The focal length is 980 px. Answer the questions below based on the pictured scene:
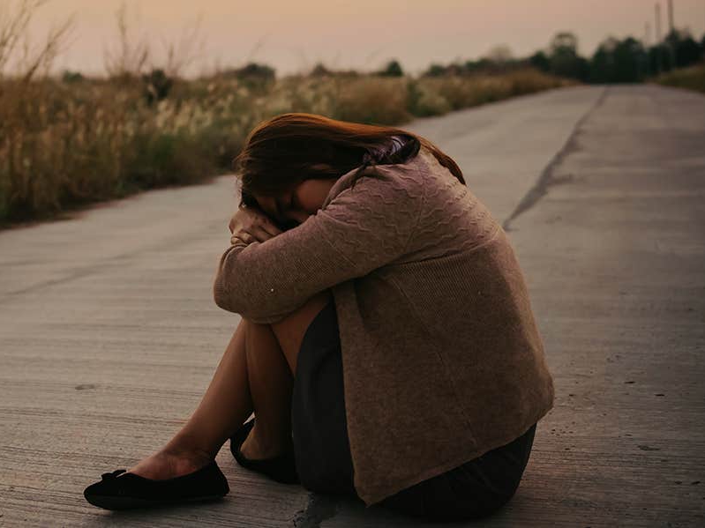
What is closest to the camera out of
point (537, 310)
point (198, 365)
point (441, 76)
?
point (198, 365)

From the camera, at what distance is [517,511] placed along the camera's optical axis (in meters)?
2.43

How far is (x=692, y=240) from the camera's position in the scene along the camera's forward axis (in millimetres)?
6091

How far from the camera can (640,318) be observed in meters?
4.34

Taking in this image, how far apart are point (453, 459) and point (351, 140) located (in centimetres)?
78

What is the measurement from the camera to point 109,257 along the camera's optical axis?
21.0 feet

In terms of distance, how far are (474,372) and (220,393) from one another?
67cm

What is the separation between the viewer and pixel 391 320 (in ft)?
7.21

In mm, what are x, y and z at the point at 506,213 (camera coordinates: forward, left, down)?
(7268, -1126, -370)

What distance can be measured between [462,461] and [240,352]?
618 mm

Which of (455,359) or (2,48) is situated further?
(2,48)

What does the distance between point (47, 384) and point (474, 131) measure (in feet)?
43.8

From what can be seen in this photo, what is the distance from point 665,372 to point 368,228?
6.01 ft

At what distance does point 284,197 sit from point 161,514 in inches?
34.2

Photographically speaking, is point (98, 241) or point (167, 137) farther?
point (167, 137)

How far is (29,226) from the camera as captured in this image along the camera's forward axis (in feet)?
26.3

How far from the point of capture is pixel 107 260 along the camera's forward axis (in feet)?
20.6

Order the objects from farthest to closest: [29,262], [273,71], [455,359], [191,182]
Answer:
[273,71], [191,182], [29,262], [455,359]

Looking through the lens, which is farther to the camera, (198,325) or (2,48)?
(2,48)

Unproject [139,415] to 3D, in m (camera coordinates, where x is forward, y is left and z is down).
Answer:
(3.20, 0.71, 0.50)

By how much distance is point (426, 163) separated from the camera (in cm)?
231

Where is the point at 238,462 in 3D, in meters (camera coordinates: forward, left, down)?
(2.77, 0.32, 0.57)

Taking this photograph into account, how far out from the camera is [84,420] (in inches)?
125
